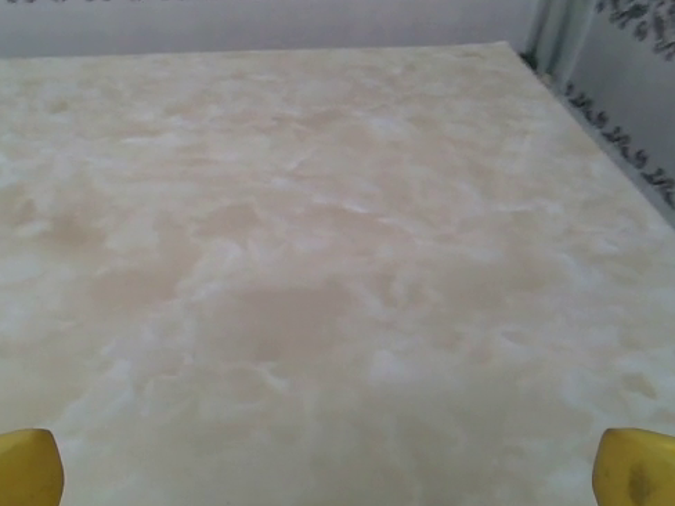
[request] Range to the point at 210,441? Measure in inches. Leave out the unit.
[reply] 8
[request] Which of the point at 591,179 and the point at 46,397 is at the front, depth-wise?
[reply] point at 46,397
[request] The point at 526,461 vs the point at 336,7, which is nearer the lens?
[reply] point at 526,461
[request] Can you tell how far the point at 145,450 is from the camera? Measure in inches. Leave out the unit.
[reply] 8
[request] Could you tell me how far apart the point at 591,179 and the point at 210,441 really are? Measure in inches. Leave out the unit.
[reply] 11
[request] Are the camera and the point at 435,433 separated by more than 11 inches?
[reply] No.
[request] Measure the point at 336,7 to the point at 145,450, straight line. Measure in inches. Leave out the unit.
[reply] 16
